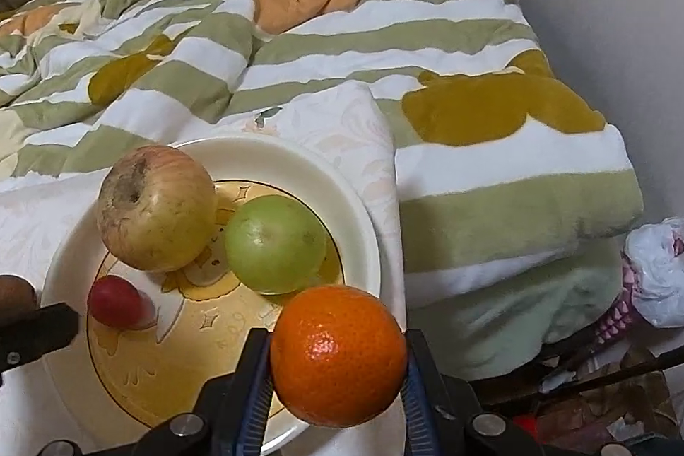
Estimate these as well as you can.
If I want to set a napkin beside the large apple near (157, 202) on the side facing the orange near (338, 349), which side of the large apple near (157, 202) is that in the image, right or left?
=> Right
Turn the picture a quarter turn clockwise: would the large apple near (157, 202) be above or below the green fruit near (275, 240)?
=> Above
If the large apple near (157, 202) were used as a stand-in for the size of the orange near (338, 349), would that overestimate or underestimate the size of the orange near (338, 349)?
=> Overestimate
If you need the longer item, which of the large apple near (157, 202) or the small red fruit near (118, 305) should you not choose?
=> The small red fruit
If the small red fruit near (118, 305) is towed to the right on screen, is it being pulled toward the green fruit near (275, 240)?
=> Yes
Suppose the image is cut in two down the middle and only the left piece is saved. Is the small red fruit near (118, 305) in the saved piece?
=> Yes
